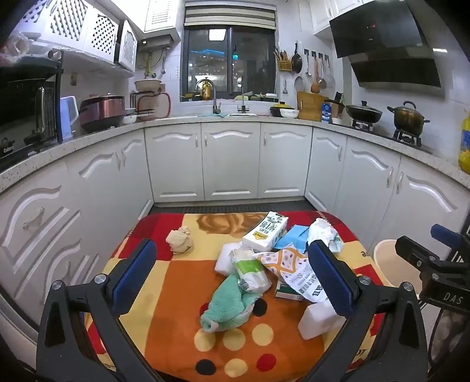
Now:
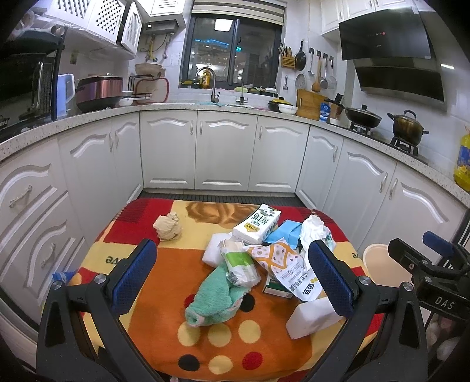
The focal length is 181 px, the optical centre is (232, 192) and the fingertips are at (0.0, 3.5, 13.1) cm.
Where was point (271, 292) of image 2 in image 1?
[282, 296]
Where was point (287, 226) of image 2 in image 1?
[295, 231]
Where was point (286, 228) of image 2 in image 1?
[294, 233]
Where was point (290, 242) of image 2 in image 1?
[299, 246]
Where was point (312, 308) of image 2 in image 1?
[322, 309]
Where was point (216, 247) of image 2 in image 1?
[227, 256]
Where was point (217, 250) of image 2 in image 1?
[228, 259]
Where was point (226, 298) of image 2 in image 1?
[239, 304]
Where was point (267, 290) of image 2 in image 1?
[278, 294]
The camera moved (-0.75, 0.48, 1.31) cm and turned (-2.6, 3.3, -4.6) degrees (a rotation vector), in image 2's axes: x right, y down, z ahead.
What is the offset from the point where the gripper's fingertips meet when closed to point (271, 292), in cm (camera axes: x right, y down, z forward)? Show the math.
In image 1: (282, 296)
Lens distortion: too large to triangulate
Estimated depth ≈ 24.7 cm
Right of the camera ≈ 6.0 cm
Down from the camera ≈ 15.6 cm
From the fingertips = (right, down, depth) - fingertips = (6.0, 15.6, 24.7) - (0.0, 3.5, 13.1) = (6.0, 12.1, 11.6) cm
If I closed now, would that point be between the fingertips? no
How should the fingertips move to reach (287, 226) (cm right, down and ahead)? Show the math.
In image 1: (295, 231)
Lens distortion: small
Corrected for the turn = (295, 231) rotated by (2.6, -3.3, 4.6) degrees = (280, 226)
Shift in x = 280 - 287 = -7 px, too small to triangulate
Estimated depth ≈ 33.7 cm
Right of the camera ≈ 10.6 cm
Down from the camera ≈ 6.6 cm
From the fingertips = (right, down, depth) - fingertips = (10.6, 6.6, 33.7) - (0.0, 3.5, 13.1) = (10.6, 3.1, 20.6) cm
If I closed now, would that point be between the fingertips? no
